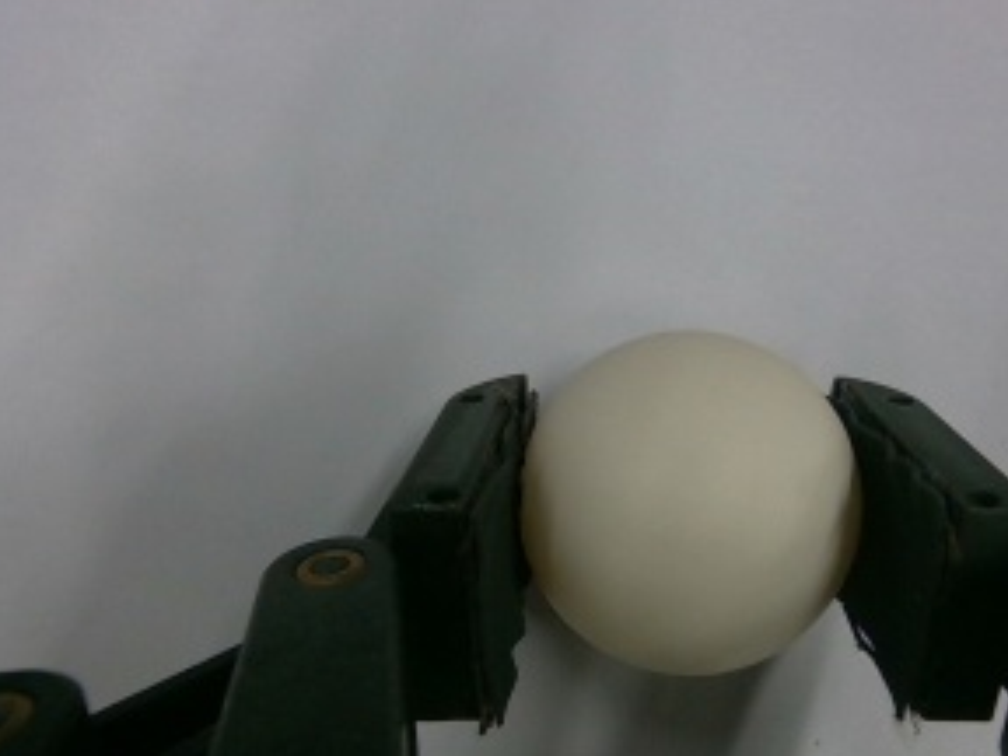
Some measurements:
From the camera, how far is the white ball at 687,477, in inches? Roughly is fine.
roughly 3 in
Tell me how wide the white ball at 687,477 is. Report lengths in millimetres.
roughly 33 mm
